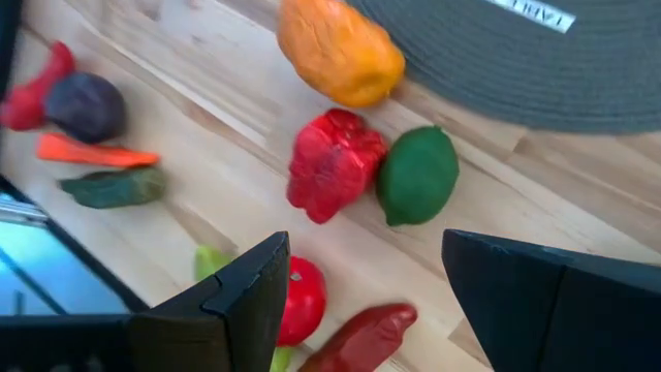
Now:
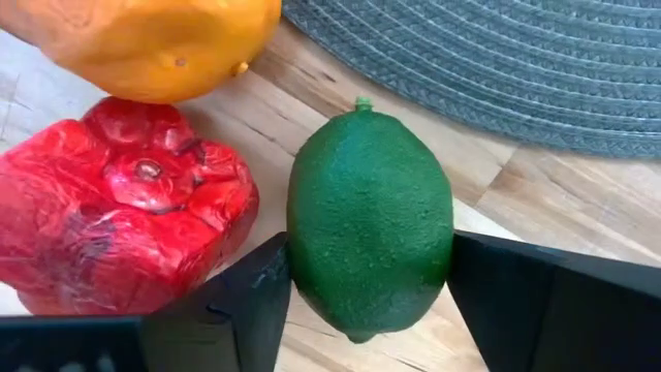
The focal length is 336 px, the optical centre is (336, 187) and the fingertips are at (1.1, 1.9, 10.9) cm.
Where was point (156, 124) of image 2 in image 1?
[349, 120]
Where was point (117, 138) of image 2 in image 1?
[336, 124]
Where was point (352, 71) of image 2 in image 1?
[436, 93]
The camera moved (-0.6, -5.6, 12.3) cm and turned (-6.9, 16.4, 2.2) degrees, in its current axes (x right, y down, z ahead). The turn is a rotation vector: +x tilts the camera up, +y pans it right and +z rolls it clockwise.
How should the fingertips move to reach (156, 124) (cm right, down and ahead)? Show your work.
In image 1: (349, 120)
Lens distortion: small
Without the rotation = (349, 120) rotated by (6.9, -16.4, -2.2) degrees = (246, 75)
Parallax in x = 246 - 156 = 90 px
Pixels from centre = 246 - 336 = -90 px
Depth = (focal length * move right - pixels from centre * move ahead) / parallax = (336 * (-0.6) - (-90) * 12.3) / 90 = (-201.6 - (-1107)) / 90 = 905.4 / 90 = 10.1 cm
Right of the camera = (x - centre x) * depth / focal length = (156 - 336) * 10.1 / 336 = -5.4 cm
Down from the camera = (y - centre y) * depth / focal length = (124 - 187) * 10.1 / 336 = -1.9 cm
Offset = (right, down, depth) - fingertips = (-5.4, -1.9, 10.1) - (1.1, 1.9, 10.9) = (-6.5, -3.8, -0.8) cm
Between the fingers? no
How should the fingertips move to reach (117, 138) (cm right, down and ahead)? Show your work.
In image 1: (336, 124)
Lens distortion: small
Without the rotation = (336, 124) rotated by (6.9, -16.4, -2.2) degrees = (232, 79)
Parallax in x = 232 - 117 = 115 px
Pixels from centre = 232 - 336 = -104 px
Depth = (focal length * move right - pixels from centre * move ahead) / parallax = (336 * (-0.6) - (-104) * 12.3) / 115 = (-201.6 - (-1279.2)) / 115 = 1077.6 / 115 = 9.4 cm
Right of the camera = (x - centre x) * depth / focal length = (117 - 336) * 9.4 / 336 = -6.1 cm
Down from the camera = (y - centre y) * depth / focal length = (138 - 187) * 9.4 / 336 = -1.4 cm
Offset = (right, down, depth) - fingertips = (-6.1, -1.4, 9.4) - (1.1, 1.9, 10.9) = (-7.2, -3.3, -1.5) cm
Between the fingers? no
